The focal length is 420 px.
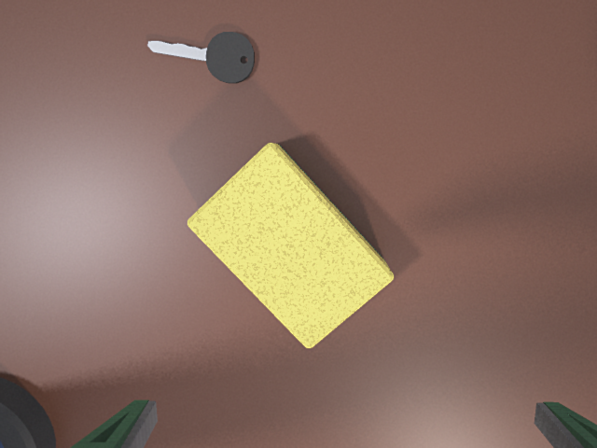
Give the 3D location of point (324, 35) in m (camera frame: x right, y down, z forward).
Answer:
(0.014, -0.099, 0.220)

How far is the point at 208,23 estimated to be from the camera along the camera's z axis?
0.726 ft

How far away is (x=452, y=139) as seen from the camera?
227mm

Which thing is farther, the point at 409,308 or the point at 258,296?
the point at 409,308

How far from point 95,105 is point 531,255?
258 mm

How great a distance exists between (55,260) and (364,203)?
18.5 centimetres

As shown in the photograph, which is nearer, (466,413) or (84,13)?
(84,13)

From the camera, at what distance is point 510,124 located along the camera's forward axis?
0.735ft

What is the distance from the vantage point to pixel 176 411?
0.865 feet

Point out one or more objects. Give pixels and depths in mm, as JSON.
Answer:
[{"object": "sponge", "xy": [291, 245], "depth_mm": 210}, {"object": "key", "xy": [216, 55], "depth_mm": 220}]

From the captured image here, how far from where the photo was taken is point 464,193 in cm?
23.2

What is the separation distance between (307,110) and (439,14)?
0.273ft

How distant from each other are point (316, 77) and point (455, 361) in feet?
0.600

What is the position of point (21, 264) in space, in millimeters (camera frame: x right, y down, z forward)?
(-166, 24, 250)

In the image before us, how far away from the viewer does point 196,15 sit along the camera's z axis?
0.725 ft

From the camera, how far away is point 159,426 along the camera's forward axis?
26.6 centimetres

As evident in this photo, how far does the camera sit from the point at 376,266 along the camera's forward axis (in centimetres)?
21.0
